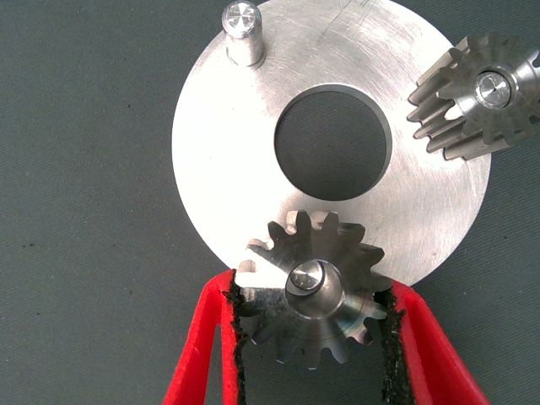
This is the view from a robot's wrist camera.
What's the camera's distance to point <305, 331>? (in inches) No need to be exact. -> Roughly 3 inches.
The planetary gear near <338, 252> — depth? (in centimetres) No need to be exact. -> It's 8 centimetres away.
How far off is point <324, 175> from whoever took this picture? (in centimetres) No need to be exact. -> 14 centimetres.
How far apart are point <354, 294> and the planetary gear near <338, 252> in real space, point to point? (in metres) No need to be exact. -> 0.01 metres
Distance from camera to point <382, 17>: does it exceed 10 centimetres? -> yes
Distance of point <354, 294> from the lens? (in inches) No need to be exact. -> Roughly 3 inches from the viewpoint.
